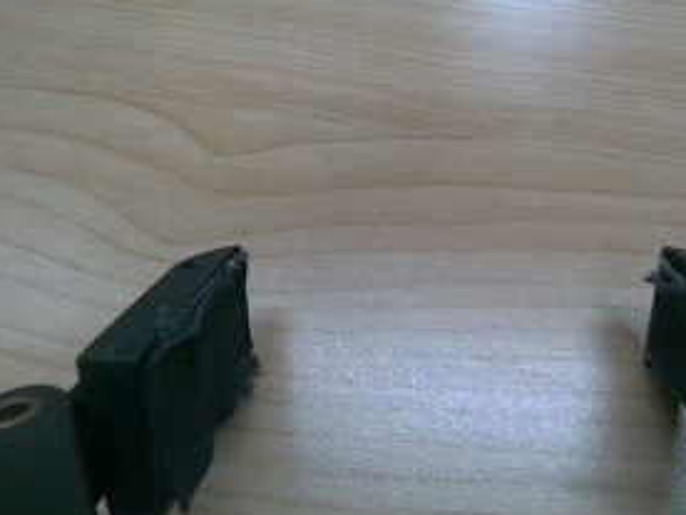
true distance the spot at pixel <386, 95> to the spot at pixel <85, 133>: 7.7 cm.
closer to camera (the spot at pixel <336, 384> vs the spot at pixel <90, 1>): The spot at pixel <336, 384>.
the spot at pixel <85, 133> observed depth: 14.3 cm.
